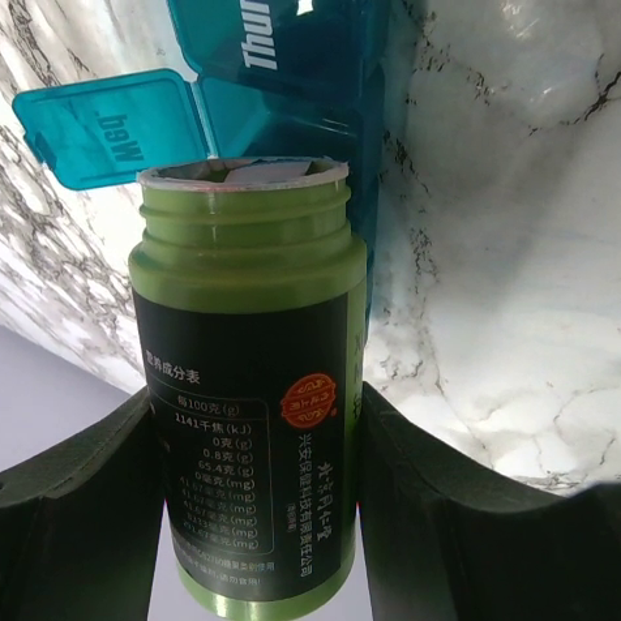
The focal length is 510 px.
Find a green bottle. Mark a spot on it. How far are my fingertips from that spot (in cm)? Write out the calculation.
Where the fingertips would meet: at (264, 383), depth ≈ 14.9 cm
Green bottle: at (249, 261), depth ≈ 9.1 cm
Ahead = object depth - fingertip depth = 9.1 - 14.9 = -5.8 cm
Right of the fingertips ≈ 0.0 cm
Down from the fingertips ≈ -2.9 cm
Straight-line distance = √(ahead² + right² + down²) = √((-5.8)² + 0.0² + (-2.9)²) = 6.5 cm
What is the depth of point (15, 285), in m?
0.443
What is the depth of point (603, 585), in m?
0.032
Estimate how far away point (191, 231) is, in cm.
9.1
